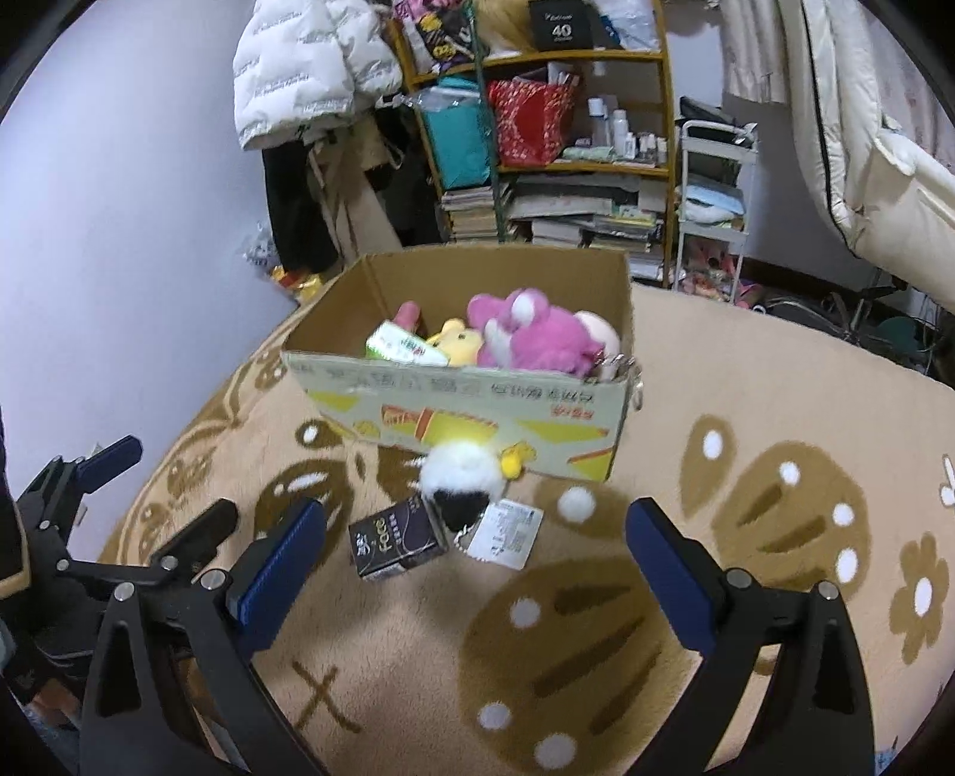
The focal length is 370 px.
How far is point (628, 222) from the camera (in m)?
0.90
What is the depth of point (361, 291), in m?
0.34
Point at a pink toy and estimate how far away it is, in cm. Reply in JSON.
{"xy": [529, 332], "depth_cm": 19.8}
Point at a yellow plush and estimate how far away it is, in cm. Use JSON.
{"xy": [459, 343], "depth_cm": 31.9}
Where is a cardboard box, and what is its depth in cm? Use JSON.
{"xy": [565, 421], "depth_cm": 21.2}
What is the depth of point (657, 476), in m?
0.25
